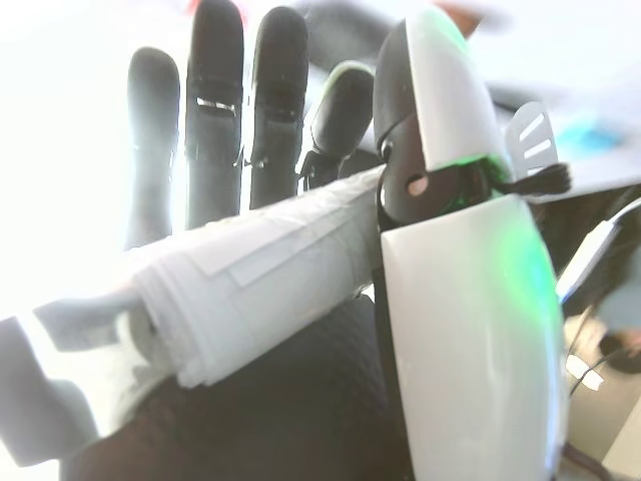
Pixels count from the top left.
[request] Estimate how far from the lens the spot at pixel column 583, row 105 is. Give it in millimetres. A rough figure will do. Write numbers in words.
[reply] Two hundred ninety-two millimetres.
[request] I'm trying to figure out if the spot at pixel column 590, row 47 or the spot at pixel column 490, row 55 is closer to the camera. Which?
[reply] The spot at pixel column 590, row 47.
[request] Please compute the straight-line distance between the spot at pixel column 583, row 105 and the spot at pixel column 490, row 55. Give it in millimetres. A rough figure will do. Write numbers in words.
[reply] One hundred eleven millimetres.
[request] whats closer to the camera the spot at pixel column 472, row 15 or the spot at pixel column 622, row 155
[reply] The spot at pixel column 472, row 15.
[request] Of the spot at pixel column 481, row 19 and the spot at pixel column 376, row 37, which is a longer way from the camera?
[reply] The spot at pixel column 376, row 37.
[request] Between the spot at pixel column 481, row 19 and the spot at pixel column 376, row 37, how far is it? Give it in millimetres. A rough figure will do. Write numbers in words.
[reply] One hundred millimetres.
